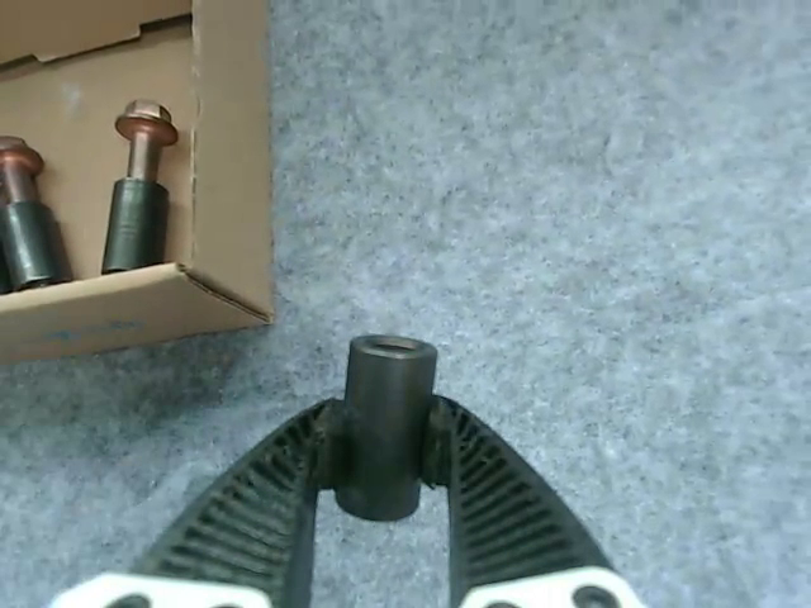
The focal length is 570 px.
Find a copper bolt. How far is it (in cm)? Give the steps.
Location: (145, 123)
Endpoints: (139, 100), (157, 173)
Span in the image = sqrt((157 - 139)**2 + (173 - 100)**2) = 75 px
Actual span ~ 2.7 cm
Distance from the camera = focal length * actual span / span in the image = 570 * 2.7 / 75 = 20.5 cm
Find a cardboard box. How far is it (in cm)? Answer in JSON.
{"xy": [66, 82], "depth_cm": 24.0}
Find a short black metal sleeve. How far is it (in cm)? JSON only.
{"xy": [140, 209], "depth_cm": 19.7}
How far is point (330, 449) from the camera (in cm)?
11.3
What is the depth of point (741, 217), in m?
0.172
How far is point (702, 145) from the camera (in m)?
0.180
